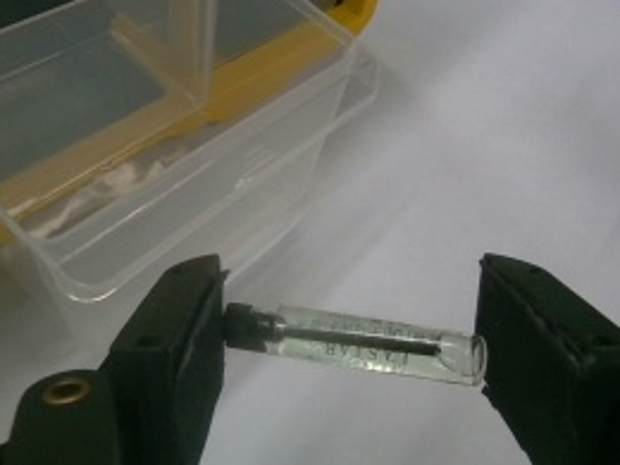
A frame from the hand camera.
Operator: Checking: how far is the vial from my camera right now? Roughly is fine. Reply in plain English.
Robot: The depth is 0.09 m.
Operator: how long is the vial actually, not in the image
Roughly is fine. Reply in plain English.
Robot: Roughly 0.04 m.
